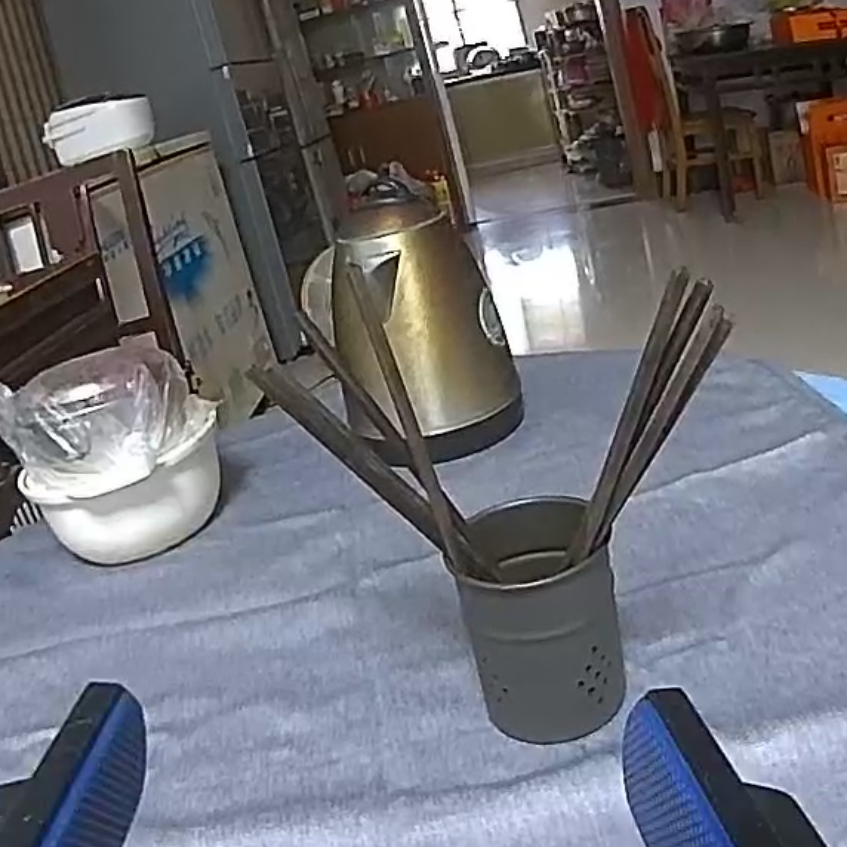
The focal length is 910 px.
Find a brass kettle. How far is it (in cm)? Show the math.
Position in the image: (403, 249)
Opposite edges: (366, 205), (469, 454)
Size in pixels = √((469 − 366)² + (454 − 205)²) = 269 px
Real size ≈ 22.7 cm
Distance = focal length × real size / size in pixels = 910 × 22.7 / 269 = 76.8 cm
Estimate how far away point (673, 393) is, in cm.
35.3
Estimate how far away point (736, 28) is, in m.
3.658
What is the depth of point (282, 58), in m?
3.720
